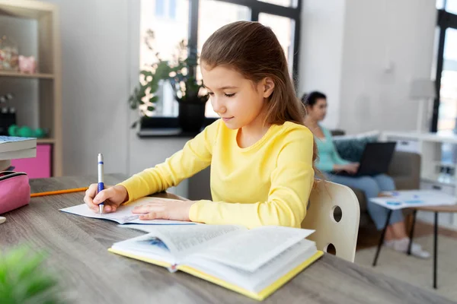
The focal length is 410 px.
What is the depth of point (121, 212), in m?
0.905
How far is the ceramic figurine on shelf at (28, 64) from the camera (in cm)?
220.1
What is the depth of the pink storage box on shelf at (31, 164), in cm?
225.2
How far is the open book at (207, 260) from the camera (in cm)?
61.6
